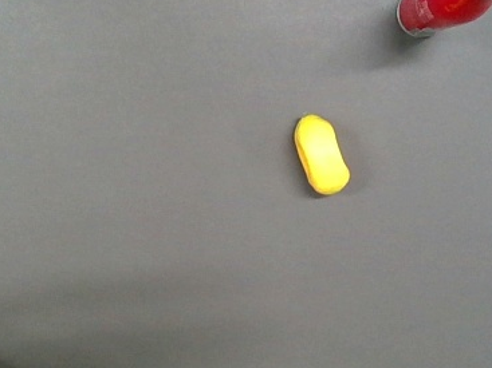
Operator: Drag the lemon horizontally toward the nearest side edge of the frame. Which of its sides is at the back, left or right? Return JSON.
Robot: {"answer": "left"}
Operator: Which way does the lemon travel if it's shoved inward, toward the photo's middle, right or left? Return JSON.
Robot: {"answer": "left"}
